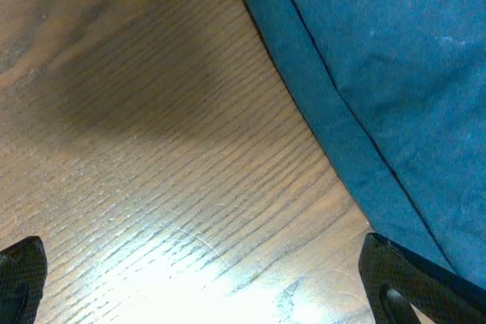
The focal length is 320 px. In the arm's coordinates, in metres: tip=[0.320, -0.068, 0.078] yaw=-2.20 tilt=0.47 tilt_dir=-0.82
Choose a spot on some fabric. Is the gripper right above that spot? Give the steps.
Fabric: pixel (392, 40)
Going straight down, the gripper lands at: (185, 211)
Error right in the image ≈ 0.116 m
Error up in the image ≈ 0.098 m
Image right, in the arm's axes = (cos(yaw), sin(yaw)) = (cos(-2.20), sin(-2.20)) = (-0.589, -0.808)
Image up, in the arm's axes = (-sin(yaw), cos(yaw)) = (0.808, -0.589)
Move = error right × image right + error up × image up = 0.116 × (-0.589, -0.808) + 0.098 × (0.808, -0.589) = (0.011, -0.151) m
Goal = tip + move = (0.320, -0.068) + (0.011, -0.151) = (0.331, -0.219) m
Length of the move = √(0.011² + (-0.151)²) = 0.151 m
Lined up (within 0.02 m)? 0.151 ≥ 0.02, so no
